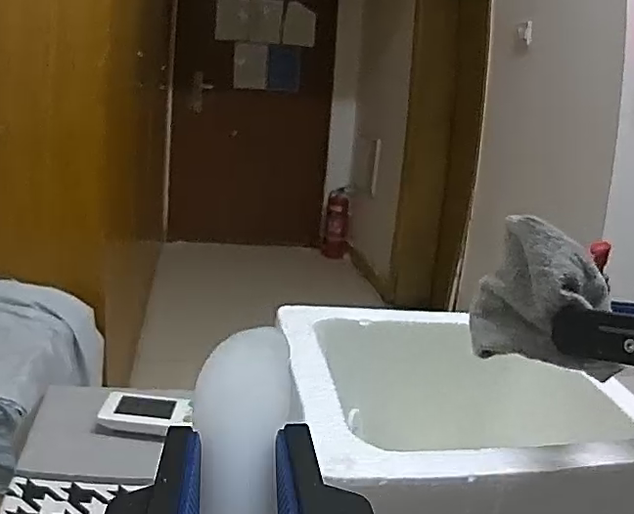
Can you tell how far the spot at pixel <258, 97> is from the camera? 382.0 centimetres
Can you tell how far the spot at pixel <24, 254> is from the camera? 134.1 centimetres
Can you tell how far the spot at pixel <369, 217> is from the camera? 355.3 centimetres
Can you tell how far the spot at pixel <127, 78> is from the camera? 164.5 centimetres
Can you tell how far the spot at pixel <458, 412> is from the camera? 37.9 centimetres
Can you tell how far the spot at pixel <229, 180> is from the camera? 392.4 centimetres
